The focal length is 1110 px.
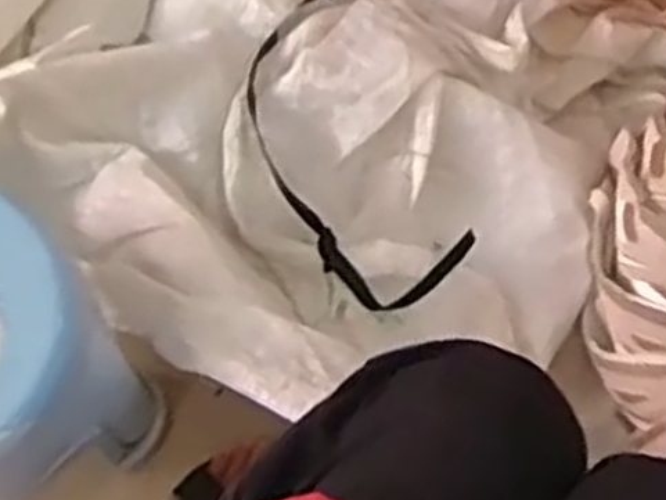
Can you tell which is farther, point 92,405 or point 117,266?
point 117,266

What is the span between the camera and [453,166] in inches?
37.34

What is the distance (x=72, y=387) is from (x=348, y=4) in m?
0.452

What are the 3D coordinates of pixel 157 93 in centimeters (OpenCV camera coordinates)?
(-15.3, -13.6, 95.5)

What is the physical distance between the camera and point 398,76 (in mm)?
934

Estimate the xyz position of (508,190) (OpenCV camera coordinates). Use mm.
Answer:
(151, -51, 954)

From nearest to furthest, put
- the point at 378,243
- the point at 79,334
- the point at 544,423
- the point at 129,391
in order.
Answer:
1. the point at 544,423
2. the point at 79,334
3. the point at 129,391
4. the point at 378,243

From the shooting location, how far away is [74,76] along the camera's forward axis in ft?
3.012

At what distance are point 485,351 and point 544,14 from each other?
56.9 cm

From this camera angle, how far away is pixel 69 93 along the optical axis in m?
0.927

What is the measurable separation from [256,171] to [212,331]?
0.649ft

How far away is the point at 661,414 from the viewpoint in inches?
32.17

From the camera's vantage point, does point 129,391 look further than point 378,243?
No

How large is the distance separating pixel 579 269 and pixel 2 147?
19.72 inches

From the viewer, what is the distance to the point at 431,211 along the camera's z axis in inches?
37.51

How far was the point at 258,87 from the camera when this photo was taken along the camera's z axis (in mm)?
944

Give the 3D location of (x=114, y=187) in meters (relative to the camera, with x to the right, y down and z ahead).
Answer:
(-0.185, -0.053, 0.928)

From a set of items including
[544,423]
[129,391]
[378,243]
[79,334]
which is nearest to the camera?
[544,423]

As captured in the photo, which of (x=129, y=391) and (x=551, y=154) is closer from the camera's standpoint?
(x=129, y=391)

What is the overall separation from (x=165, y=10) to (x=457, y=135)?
313 millimetres

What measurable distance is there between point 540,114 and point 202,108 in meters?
0.311

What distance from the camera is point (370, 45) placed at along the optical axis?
37.72 inches

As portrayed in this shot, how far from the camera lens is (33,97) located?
3.017 feet
